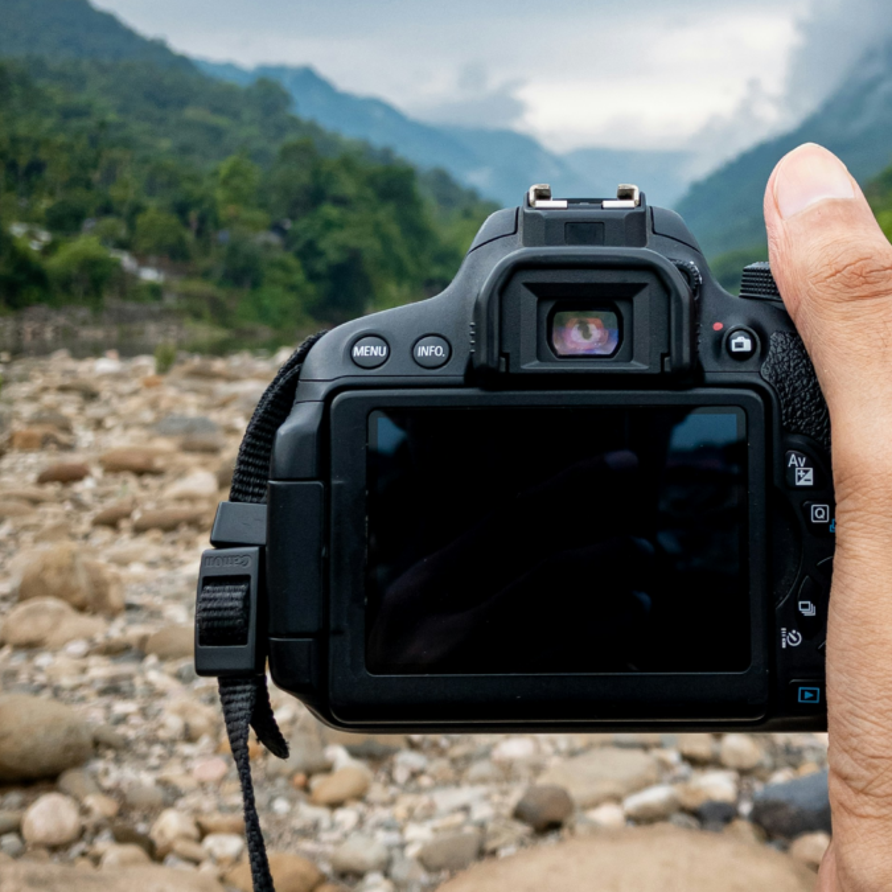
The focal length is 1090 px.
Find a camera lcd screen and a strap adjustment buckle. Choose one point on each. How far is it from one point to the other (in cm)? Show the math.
Camera lcd screen: pixel (555, 539), depth: about 18.6 cm
Strap adjustment buckle: pixel (229, 613), depth: about 18.3 cm
Gap across the image: about 5.6 cm
Depth gap = 18.6 - 18.3 = 0.3 cm
Distance = sqrt(gap across the image^2 + depth gap^2) = sqrt(5.6^2 + 0.3^2) = 5.6 cm
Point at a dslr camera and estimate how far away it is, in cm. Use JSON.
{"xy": [550, 494], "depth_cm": 18.5}
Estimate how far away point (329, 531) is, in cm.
18.7
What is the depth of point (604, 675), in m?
0.189
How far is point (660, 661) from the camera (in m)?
0.190
